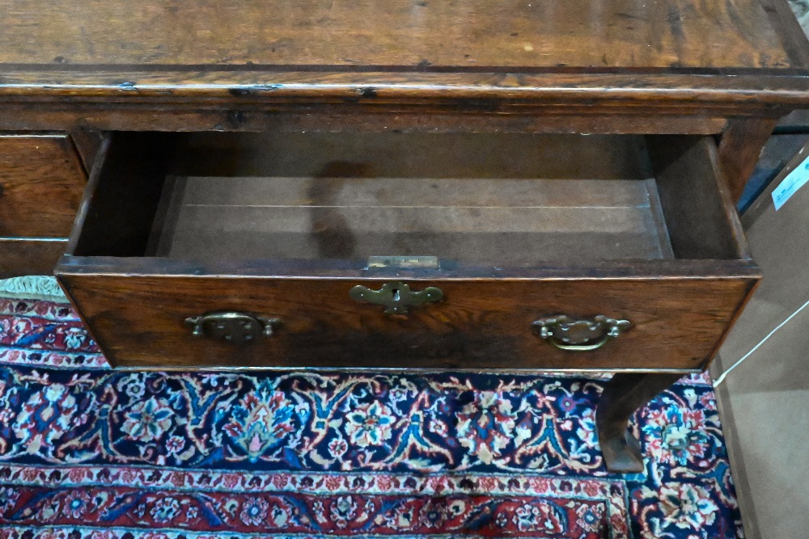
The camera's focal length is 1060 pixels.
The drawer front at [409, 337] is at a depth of 111 cm.
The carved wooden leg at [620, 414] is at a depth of 139 cm.
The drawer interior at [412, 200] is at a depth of 129 cm.
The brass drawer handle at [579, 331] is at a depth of 109 cm.
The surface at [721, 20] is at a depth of 113 cm.
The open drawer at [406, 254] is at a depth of 124 cm.
